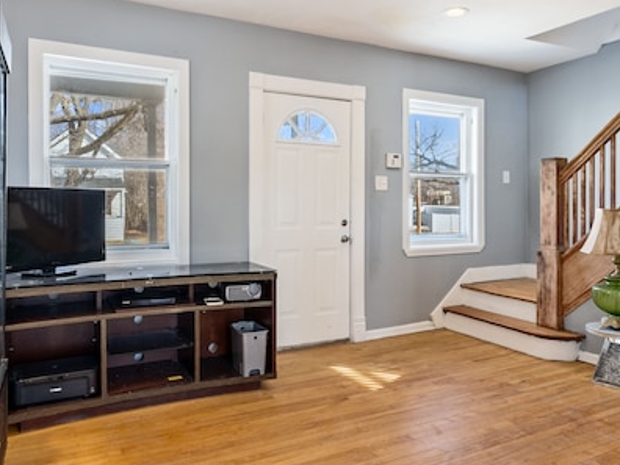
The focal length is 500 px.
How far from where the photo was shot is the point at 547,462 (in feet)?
7.68

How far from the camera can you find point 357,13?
3.55 m

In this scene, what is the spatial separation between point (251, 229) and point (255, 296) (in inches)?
28.5

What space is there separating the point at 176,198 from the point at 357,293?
1749mm

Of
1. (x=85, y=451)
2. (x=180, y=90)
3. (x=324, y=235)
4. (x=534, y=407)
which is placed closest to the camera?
(x=85, y=451)

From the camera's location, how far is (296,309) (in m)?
4.08

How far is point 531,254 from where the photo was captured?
537 cm

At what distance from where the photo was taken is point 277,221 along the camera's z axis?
3958 mm

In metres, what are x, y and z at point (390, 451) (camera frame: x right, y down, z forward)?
(0.39, 1.04, 2.43)

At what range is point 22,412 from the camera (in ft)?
8.60

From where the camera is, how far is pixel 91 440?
2.55 meters

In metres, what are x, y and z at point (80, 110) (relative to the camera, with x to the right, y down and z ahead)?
(-1.55, -0.83, 3.30)

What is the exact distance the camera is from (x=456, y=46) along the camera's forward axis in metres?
4.33

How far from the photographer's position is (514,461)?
236 cm

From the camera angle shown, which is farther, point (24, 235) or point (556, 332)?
point (556, 332)

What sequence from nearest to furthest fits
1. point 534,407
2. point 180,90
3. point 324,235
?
point 534,407, point 180,90, point 324,235

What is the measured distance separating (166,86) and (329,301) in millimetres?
2143

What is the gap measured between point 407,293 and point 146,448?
9.12ft

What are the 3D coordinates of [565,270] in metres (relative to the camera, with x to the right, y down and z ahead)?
(1.99, 0.29, 3.89)

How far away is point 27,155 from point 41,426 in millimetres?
1599

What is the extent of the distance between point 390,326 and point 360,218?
3.40 ft

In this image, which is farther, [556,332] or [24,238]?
[556,332]

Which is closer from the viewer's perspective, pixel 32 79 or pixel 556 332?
pixel 32 79
